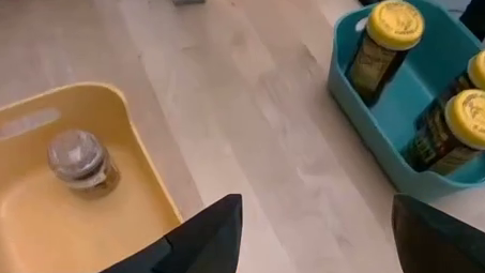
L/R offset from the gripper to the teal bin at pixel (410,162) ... Right by 111 millimetres.
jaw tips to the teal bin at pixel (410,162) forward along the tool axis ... 215 millimetres.
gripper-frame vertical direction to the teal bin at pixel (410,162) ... Down.
